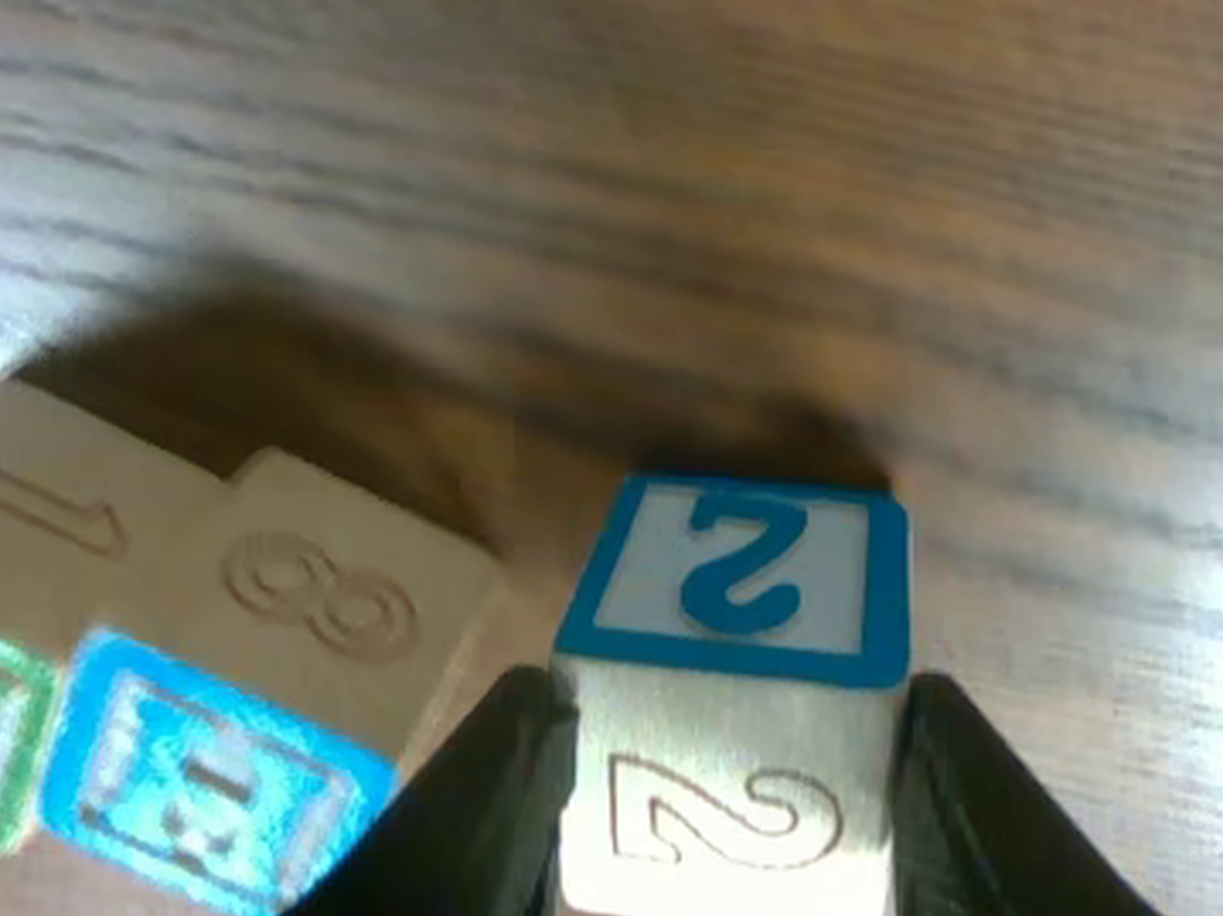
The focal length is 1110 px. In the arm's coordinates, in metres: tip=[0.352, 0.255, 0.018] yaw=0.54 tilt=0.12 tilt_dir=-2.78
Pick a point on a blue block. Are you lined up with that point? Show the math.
Blue block: pixel (744, 580)
Spot straight below the gripper: (720, 728)
Offset right in the image ≈ 0.002 m
Offset up in the image ≈ 0.011 m
Image right, in the arm's axes = (cos(yaw), sin(yaw)) = (cos(0.54), sin(0.54)) = (0.858, 0.514)
Image up, in the arm's axes = (-sin(yaw), cos(yaw)) = (-0.514, 0.858)
Move = offset right * image right + offset up * image up = 0.002 * (0.858, 0.514) + 0.011 * (-0.514, 0.858) = (-0.004, 0.010) m
Target = tip + move = (0.352, 0.255) + (-0.004, 0.010) = (0.348, 0.265) m
Length of the move = sqrt((-0.004)^2 + 0.010^2) = 0.011 m
Lined up (within 0.02 m)? 0.011 < 0.02, so yes
